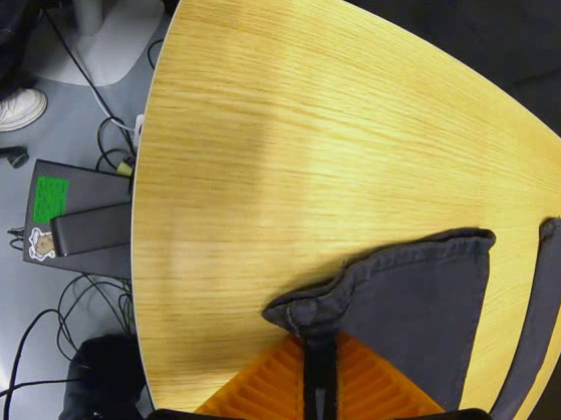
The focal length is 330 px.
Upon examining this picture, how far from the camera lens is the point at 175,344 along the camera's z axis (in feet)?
0.398

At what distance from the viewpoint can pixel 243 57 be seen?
0.423 feet

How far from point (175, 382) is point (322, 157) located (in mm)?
138

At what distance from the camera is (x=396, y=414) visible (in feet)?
0.240

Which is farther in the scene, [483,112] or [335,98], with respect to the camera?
[483,112]

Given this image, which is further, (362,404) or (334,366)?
(334,366)

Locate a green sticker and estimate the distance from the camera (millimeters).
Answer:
(50,200), 388 millimeters

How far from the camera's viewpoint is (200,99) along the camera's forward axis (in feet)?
0.403

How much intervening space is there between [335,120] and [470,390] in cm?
31.6

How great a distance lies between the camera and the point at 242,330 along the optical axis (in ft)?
0.441

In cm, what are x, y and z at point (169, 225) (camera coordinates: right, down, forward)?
(-4.4, 0.7, 12.0)

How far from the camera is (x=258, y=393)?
0.092m

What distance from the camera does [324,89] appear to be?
0.147 metres

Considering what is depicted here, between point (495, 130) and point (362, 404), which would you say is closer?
point (362, 404)

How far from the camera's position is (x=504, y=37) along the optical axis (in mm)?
503

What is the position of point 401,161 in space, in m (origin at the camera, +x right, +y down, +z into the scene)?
(0.068, -0.031, 0.170)

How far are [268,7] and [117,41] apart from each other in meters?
0.823

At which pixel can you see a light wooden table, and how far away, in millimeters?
[308, 121], 144 millimeters

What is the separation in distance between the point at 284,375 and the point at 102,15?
101.5 centimetres
